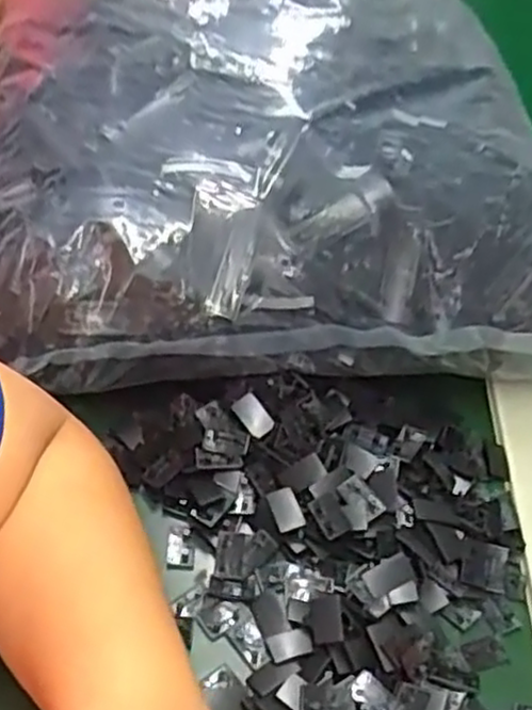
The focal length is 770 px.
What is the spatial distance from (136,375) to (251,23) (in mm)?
196

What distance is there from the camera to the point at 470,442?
490mm

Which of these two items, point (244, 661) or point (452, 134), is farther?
point (452, 134)

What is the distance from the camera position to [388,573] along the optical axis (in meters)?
0.398

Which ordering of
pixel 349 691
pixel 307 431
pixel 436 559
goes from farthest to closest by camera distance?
pixel 307 431 > pixel 436 559 > pixel 349 691

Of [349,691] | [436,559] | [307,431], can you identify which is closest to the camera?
[349,691]

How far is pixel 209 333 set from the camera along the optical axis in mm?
422

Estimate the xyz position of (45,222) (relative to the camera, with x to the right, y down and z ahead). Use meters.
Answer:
(-0.112, -0.064, 0.403)

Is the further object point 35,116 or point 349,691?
point 35,116

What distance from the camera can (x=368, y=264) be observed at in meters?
0.438

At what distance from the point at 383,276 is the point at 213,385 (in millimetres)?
113

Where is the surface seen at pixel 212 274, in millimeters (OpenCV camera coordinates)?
(-29, -38, 417)

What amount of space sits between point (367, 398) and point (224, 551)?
13.7cm

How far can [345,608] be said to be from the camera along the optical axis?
386mm

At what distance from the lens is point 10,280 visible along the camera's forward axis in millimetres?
398

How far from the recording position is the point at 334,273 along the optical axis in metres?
0.429

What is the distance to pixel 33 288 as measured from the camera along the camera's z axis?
0.400 meters

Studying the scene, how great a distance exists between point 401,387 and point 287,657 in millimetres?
194

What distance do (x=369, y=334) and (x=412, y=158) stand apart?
0.295 ft

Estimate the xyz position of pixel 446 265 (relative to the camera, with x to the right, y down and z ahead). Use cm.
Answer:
(9.4, -4.2, 44.4)

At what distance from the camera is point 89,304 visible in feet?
1.338

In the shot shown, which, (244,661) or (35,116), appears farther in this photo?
(35,116)

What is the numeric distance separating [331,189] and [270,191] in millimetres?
32
